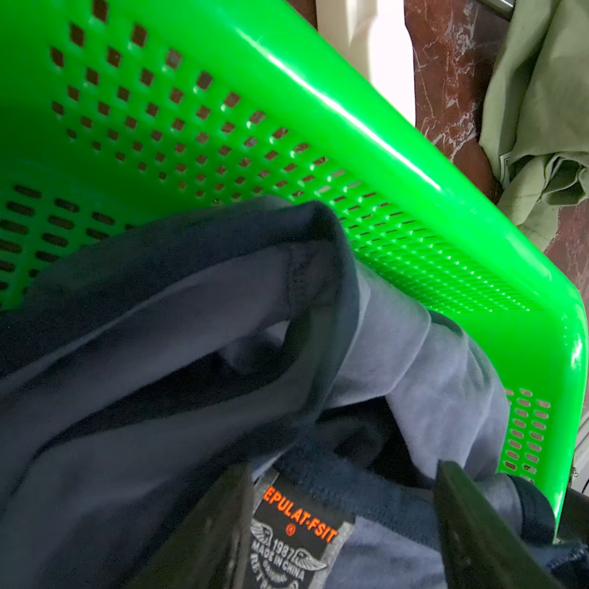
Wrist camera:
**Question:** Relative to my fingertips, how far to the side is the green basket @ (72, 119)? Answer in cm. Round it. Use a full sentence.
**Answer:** Compared with the fingertips, the green basket sits off to the side by 8cm left.

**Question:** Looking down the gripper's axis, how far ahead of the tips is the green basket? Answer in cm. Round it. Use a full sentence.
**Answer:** For the fingertips to be even with the green basket, the arm must advance 5cm.

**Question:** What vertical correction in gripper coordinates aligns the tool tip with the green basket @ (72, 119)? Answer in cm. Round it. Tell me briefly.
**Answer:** Go 9cm up.

